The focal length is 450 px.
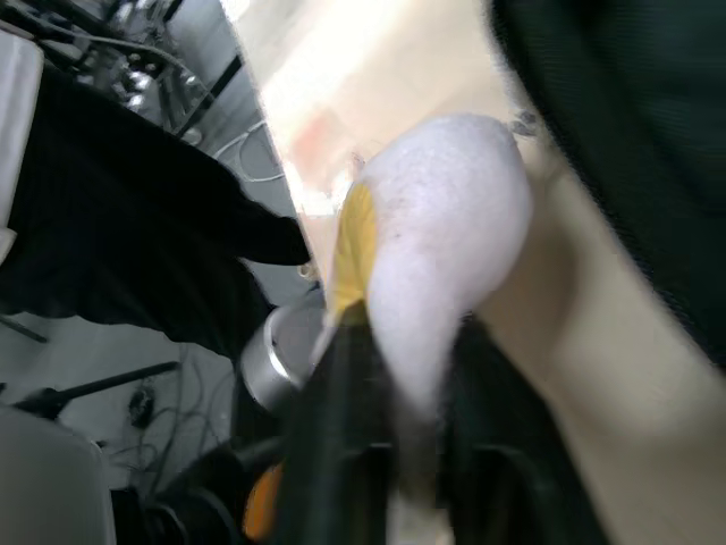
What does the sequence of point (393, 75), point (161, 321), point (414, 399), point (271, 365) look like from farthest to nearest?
point (161, 321), point (271, 365), point (393, 75), point (414, 399)

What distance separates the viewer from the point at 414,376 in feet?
0.22

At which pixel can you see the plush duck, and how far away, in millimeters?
(448,226), 71 millimeters

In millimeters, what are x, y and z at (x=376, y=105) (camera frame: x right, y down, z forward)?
(6, -68, 182)

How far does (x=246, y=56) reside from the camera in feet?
0.86

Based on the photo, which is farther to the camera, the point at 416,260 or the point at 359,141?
the point at 359,141

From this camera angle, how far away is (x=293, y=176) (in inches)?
8.00

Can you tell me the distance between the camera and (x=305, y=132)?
0.21 m

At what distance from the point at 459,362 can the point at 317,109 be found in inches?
6.79

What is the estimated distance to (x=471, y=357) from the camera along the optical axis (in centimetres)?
6.4

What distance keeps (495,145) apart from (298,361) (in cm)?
29.5

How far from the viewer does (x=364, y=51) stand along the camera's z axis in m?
0.20

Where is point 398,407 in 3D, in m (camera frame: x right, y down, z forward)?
(0.005, 0.020, 0.066)

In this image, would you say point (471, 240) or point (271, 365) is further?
point (271, 365)

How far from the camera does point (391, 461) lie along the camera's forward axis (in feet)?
0.20

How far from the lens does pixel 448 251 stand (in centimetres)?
7.1

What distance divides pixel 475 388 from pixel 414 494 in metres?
0.02
